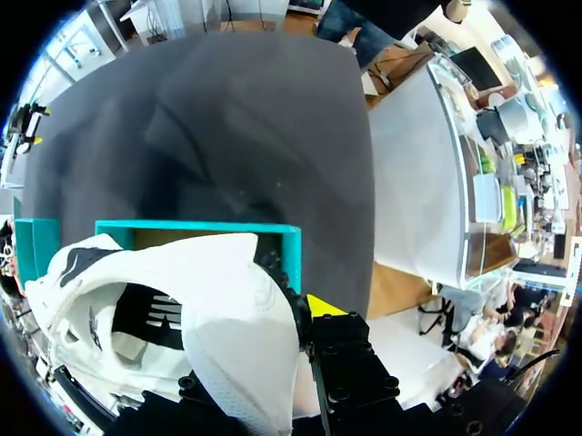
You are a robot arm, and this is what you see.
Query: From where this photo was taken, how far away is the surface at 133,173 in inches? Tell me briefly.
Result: Estimated at 13.6 in.
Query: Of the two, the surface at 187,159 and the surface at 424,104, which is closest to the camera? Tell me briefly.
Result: The nearer one is the surface at 187,159.
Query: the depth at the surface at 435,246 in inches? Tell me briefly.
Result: I'd say 26.3 in.
